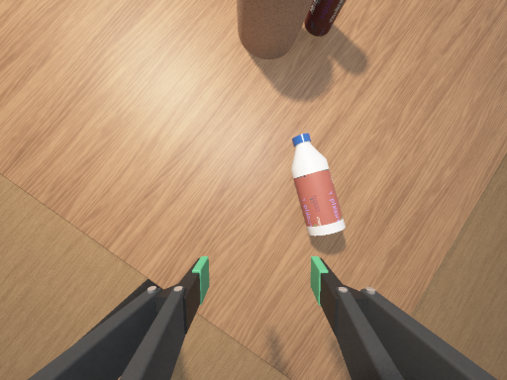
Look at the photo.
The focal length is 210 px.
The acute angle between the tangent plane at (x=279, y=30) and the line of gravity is 2 deg.
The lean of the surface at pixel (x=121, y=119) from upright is 90 deg.
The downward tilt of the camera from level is 83 deg.
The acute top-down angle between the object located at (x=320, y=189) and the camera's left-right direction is 75 deg.
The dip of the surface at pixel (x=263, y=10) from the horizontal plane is 89 deg.
